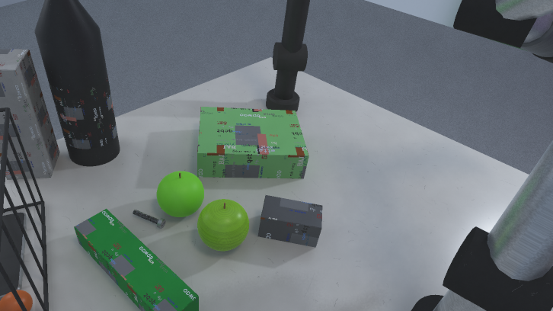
**Question:** Judge whether the box at pixel column 25, row 101 lies more than 99 centimetres away from the camera.
A: Yes
B: No
**Answer:** B

**Question:** So how far away from us is the ball at pixel column 12, row 307 in this picture?
A: 81.4 centimetres
B: 41.4 centimetres
C: 21.0 centimetres
**Answer:** B

**Question:** What's nearer the camera in this picture, the spot at column 385, row 93 or the bottle at pixel column 77, row 74?
A: the bottle at pixel column 77, row 74
B: the spot at column 385, row 93
**Answer:** A

**Question:** Which is at less depth: the spot at column 477, row 158 or the spot at column 146, row 242?
A: the spot at column 477, row 158
B: the spot at column 146, row 242
**Answer:** B

